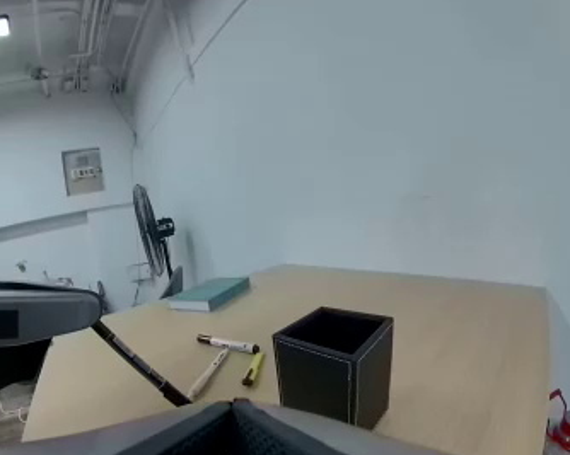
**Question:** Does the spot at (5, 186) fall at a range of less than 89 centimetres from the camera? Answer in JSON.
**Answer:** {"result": false}

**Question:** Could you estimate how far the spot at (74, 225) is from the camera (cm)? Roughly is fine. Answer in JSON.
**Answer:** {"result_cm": 240}

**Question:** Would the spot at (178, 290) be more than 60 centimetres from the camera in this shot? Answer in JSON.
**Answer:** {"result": true}

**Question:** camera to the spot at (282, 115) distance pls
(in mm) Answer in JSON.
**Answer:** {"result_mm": 1103}

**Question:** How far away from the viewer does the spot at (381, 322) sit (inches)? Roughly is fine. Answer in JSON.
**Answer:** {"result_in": 9}

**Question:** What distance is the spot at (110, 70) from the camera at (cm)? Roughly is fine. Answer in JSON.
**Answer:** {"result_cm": 243}

